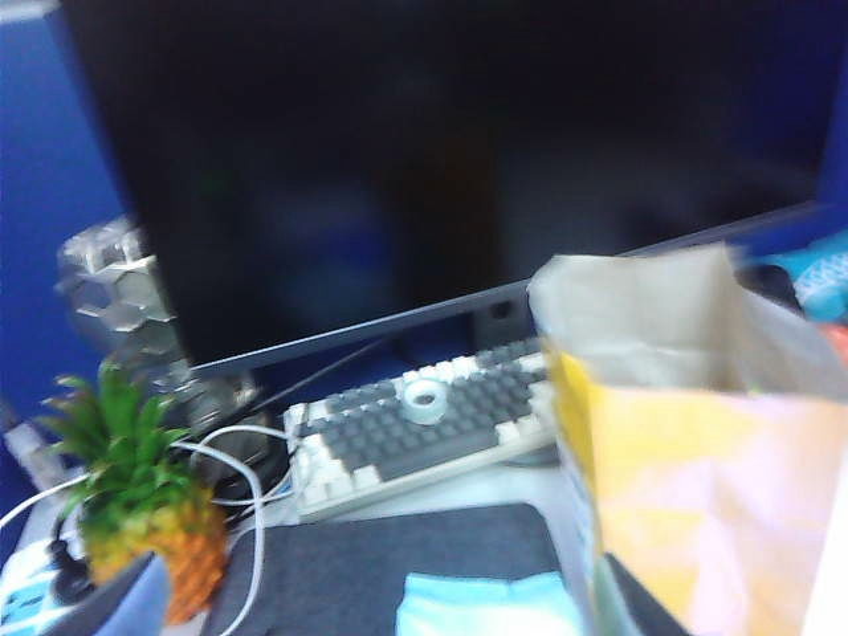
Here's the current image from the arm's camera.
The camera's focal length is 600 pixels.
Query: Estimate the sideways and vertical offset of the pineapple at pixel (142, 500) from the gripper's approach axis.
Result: 20.7 cm to the left, then 25.0 cm down.
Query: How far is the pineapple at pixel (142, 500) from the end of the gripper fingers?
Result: 41.4 cm.
